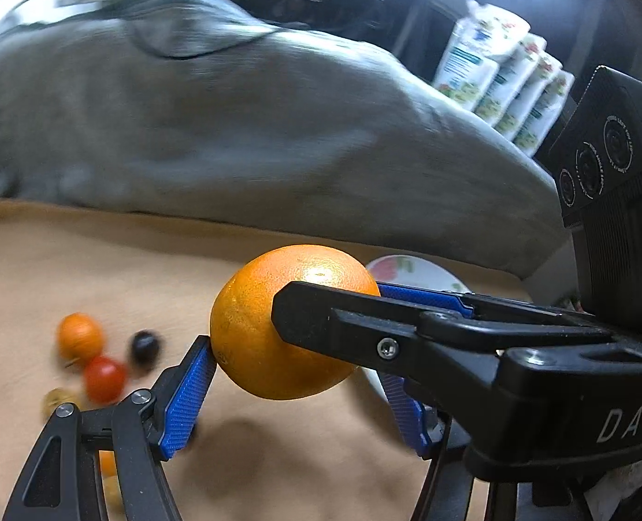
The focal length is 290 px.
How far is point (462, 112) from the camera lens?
219mm

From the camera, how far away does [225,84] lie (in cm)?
16.4

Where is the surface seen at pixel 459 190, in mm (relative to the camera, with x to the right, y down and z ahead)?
(147, -73, 268)

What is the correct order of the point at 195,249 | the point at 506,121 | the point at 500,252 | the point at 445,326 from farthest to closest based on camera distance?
the point at 506,121
the point at 500,252
the point at 195,249
the point at 445,326

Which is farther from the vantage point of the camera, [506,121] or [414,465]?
[506,121]

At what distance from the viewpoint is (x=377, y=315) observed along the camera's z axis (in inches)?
2.76

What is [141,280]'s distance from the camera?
0.197m

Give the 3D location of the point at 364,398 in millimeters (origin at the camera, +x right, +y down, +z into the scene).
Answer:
(36, 108, 204)

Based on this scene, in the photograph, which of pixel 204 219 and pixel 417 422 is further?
pixel 204 219

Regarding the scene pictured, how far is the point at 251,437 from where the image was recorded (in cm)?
15.7

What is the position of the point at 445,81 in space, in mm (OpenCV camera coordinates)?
(213, -295, 372)

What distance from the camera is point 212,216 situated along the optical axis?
234 millimetres

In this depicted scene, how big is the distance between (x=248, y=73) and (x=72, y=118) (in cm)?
15.7

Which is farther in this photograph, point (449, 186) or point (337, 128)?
point (449, 186)

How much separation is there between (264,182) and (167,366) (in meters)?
0.154

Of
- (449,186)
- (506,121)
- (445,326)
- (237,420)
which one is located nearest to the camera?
(445,326)

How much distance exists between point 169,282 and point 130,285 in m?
0.034

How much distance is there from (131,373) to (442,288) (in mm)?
307

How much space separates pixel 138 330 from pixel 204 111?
16.7 cm

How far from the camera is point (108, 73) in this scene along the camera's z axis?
0.131 metres

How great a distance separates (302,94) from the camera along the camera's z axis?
0.600 ft

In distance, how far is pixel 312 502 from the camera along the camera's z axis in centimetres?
13.7

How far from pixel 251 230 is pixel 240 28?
0.176 metres
